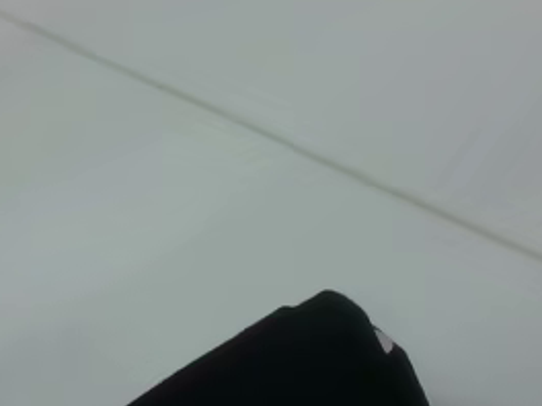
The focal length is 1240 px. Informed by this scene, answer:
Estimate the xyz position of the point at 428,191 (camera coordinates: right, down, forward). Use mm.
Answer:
(63, -4, 507)

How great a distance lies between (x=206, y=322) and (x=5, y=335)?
7.9cm

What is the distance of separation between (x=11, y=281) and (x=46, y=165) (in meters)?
0.087

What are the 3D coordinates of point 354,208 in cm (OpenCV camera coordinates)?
(3.3, 0.2, 50.5)

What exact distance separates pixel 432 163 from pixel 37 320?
17.5 centimetres

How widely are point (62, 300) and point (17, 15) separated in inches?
10.73

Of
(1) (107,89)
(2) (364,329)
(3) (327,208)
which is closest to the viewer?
(2) (364,329)

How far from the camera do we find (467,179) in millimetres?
511

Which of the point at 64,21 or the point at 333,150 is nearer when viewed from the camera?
the point at 333,150

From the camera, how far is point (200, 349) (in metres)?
0.445

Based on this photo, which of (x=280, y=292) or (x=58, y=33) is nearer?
(x=280, y=292)

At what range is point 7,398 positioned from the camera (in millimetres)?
436

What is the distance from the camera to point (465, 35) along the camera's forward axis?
609 millimetres

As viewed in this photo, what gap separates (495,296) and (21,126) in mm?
260

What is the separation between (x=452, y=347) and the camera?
42.9cm

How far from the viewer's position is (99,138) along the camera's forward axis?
0.579 m

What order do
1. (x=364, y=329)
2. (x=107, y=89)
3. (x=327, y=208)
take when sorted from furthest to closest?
(x=107, y=89) > (x=327, y=208) > (x=364, y=329)

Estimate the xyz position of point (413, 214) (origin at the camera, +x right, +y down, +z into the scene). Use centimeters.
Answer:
(5.6, 0.5, 49.7)

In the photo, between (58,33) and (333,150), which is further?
(58,33)

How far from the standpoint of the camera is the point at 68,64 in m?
0.645

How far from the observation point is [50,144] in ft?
1.903

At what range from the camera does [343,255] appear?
480mm

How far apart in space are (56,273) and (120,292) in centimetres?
3.3
